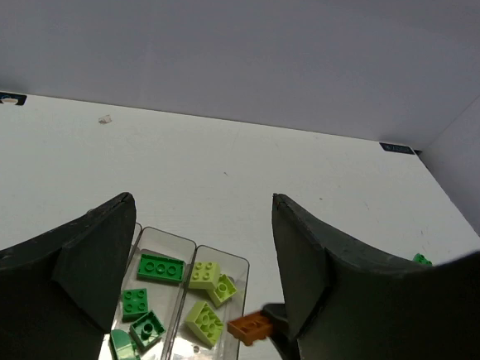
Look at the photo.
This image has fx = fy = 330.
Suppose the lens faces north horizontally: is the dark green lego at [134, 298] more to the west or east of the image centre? west
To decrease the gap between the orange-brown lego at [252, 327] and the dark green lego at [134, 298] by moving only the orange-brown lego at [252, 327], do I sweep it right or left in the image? left
